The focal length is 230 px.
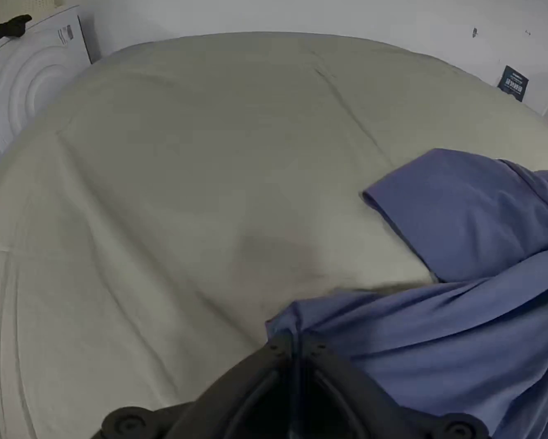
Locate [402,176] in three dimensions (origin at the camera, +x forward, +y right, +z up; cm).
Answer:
(17.1, 10.5, 3.7)

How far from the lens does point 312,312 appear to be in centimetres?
11.4

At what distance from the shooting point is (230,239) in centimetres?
14.8

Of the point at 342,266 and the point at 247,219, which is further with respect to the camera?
the point at 247,219

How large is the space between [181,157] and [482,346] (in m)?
0.279

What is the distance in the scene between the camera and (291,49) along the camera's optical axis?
0.432m

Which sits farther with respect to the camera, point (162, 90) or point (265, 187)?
point (162, 90)

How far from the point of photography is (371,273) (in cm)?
13.0

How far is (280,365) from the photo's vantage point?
78 mm

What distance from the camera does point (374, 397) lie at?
0.175 ft

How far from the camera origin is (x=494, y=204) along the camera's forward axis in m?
0.156

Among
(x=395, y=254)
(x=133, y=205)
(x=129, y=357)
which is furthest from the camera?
(x=133, y=205)

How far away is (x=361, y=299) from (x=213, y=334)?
83 mm

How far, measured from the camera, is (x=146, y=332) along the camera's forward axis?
0.372ft

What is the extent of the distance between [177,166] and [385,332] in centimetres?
20.0

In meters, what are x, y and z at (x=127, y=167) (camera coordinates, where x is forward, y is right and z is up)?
(0.196, -0.141, 0.052)

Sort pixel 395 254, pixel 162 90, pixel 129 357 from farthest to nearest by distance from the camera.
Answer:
pixel 162 90
pixel 395 254
pixel 129 357

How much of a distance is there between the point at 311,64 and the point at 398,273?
381 mm

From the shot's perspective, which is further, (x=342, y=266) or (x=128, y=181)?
(x=128, y=181)

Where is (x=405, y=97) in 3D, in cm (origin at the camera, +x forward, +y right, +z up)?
(28.9, 19.5, 19.3)

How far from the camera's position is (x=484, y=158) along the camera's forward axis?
188mm

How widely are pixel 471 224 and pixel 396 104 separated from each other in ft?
0.660

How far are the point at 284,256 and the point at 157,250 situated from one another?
8.5 centimetres
